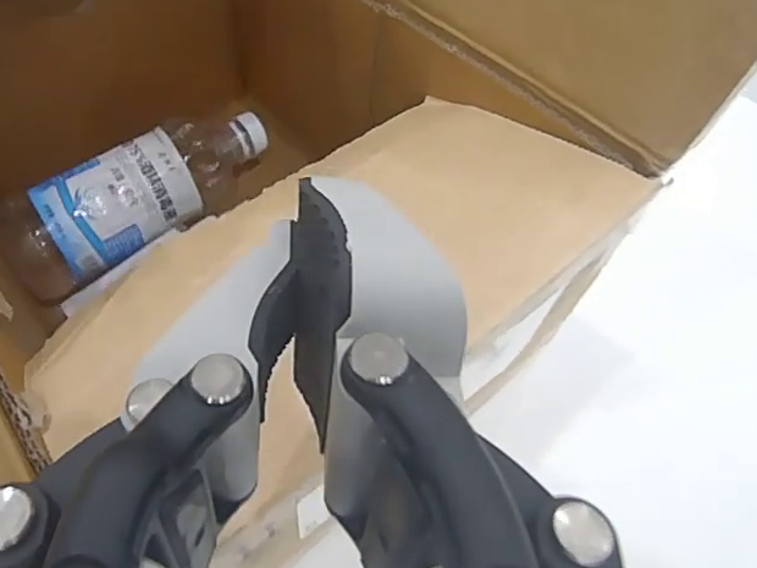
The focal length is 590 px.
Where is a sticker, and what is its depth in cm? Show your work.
Position in the image: (112, 204)
Endpoints: (53, 237), (187, 170)
Span in pixels = √((187 - 53)² + (237 - 170)²) = 150 px
Real span ≈ 8.4 cm
Depth = focal length · real span / span in pixels = 590 · 8.4 / 150 = 33.0 cm
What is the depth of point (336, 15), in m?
0.31
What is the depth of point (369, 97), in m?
0.33
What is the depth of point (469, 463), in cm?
7.0
